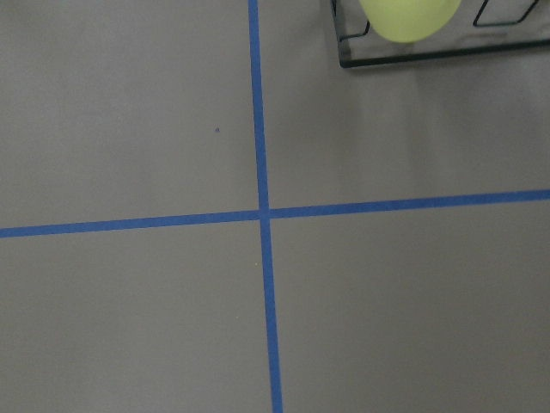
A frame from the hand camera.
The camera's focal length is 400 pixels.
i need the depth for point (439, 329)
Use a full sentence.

Measured from the camera, point (439, 329) is 0.366 m away.

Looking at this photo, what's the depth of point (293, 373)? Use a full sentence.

Along the camera's viewing axis, point (293, 373) is 0.379 m out.

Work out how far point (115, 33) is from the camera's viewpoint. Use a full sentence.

From the look of it, point (115, 33) is 0.440 m from the camera.

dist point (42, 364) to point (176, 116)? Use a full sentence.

The real-world distance between point (42, 364) and point (176, 116) is approximately 0.292 m.

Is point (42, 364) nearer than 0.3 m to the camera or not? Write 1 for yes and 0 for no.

0

